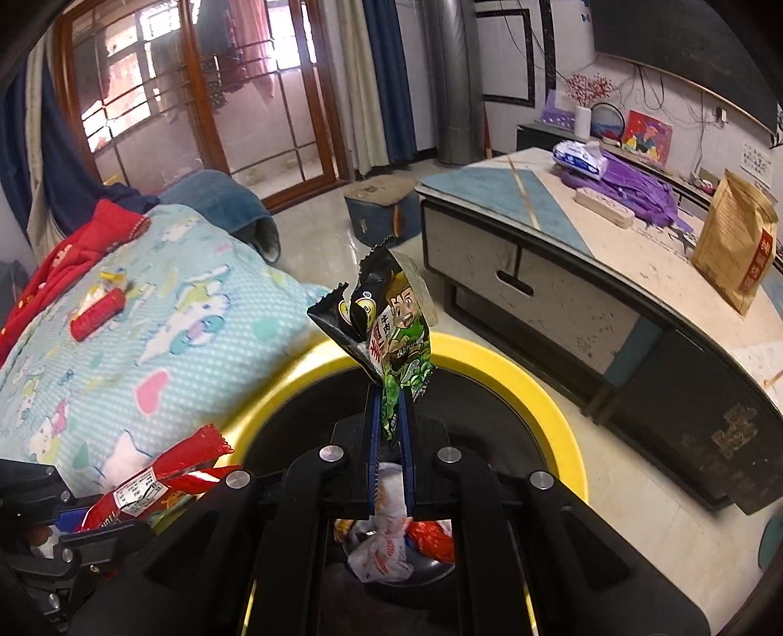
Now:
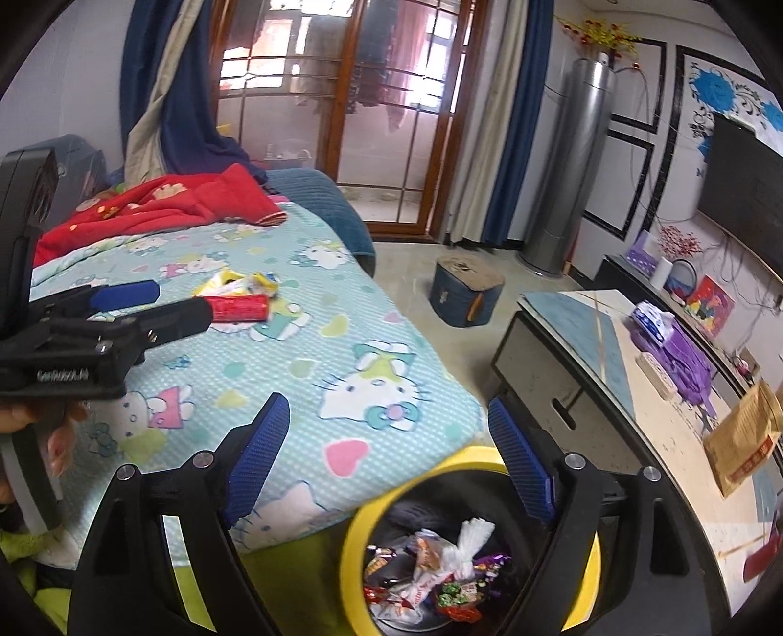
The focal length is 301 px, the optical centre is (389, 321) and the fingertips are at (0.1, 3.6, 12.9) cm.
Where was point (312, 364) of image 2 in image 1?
[144, 324]
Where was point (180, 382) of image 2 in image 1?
[66, 392]
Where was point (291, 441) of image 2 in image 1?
[113, 394]
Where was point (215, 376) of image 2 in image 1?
[86, 374]
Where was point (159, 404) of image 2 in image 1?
[56, 417]
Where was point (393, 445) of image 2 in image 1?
[190, 364]
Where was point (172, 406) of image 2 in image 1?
[61, 413]
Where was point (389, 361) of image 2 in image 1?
[205, 286]
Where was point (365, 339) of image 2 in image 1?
[186, 279]
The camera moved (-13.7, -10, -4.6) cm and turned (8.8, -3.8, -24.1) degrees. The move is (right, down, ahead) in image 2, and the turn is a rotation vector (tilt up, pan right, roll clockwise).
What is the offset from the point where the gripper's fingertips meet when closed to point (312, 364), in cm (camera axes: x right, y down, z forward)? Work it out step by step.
Same point in image 1: (144, 324)
Lens distortion: too large to triangulate
Depth by eye ≈ 28.8 cm
Right of the camera ≈ -7.6 cm
Down from the camera ≈ 4.3 cm
From the fingertips = (right, down, depth) − fingertips = (-7.6, 4.3, 28.8) − (0.1, 3.6, 12.9) = (-7.7, 0.7, 15.9) cm
Is that point where the fingertips would close? no
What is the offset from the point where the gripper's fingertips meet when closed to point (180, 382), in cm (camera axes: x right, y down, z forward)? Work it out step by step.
Same point in image 1: (66, 392)
Lens distortion: too large to triangulate
Depth by eye ≈ 23.1 cm
Right of the camera ≈ -19.8 cm
Down from the camera ≈ 5.8 cm
From the fingertips = (right, down, depth) − fingertips = (-19.8, 5.8, 23.1) − (0.1, 3.6, 12.9) = (-19.9, 2.2, 10.2) cm
Is that point where the fingertips would close? no
